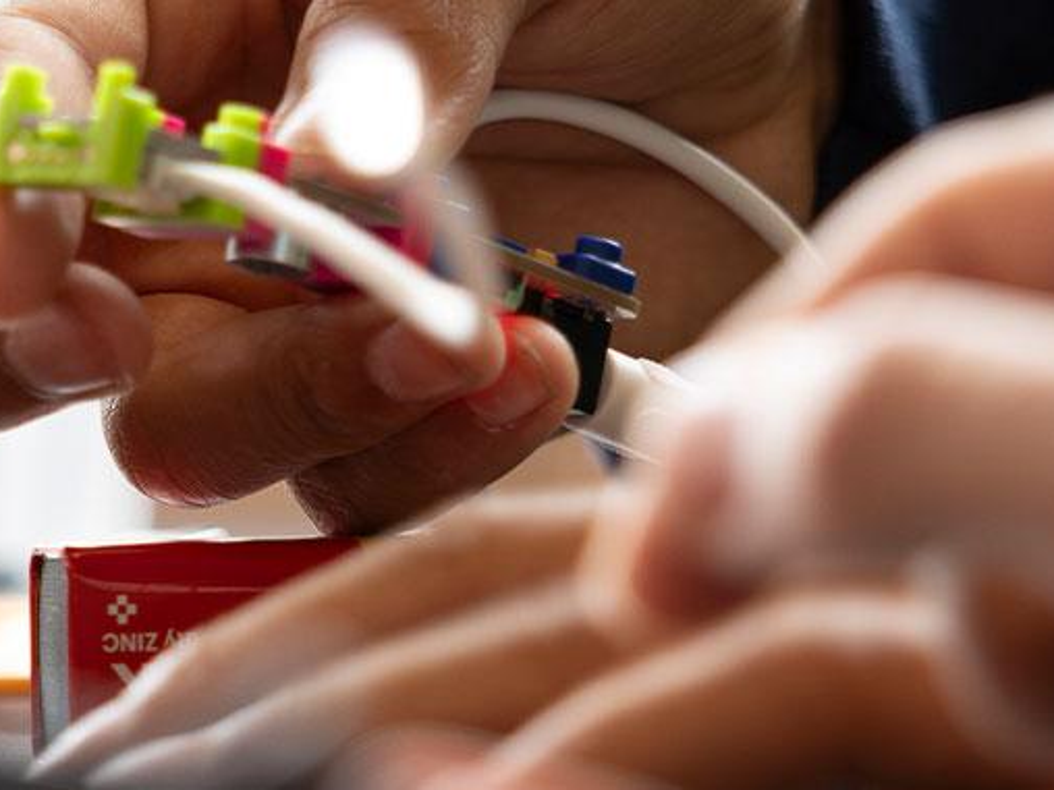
further back: the green lego-like brick seen at (108, 146) or pixel (546, 345) = Pixel (546, 345).
lens-to-red battery seen at (142, 608) distance = 22.7 centimetres.
the red battery seen at (142, 608) to the green lego-like brick seen at (108, 146) straight line = 5.6 centimetres.
pixel (1048, 455) depth = 10.8 centimetres.
closer to viewer pixel (550, 345) vs pixel (1011, 388) = Pixel (1011, 388).
Euclidean pixel (546, 345)–pixel (1048, 455) = 10.8 centimetres.
straight-line distance pixel (550, 345) to pixel (1011, 388) = 10.8 centimetres.
